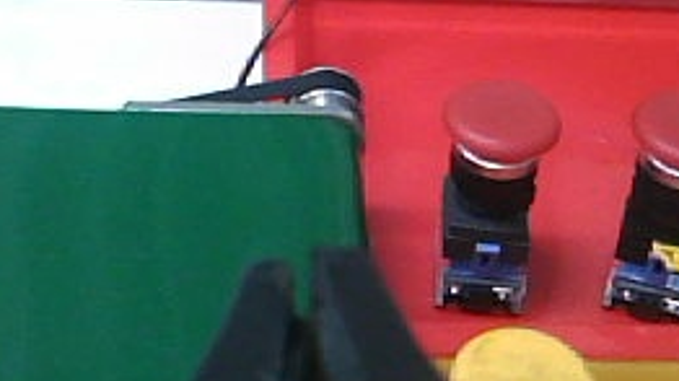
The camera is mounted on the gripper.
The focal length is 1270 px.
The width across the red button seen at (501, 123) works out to 3.7 centimeters.
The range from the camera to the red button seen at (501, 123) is 41.0 centimeters.
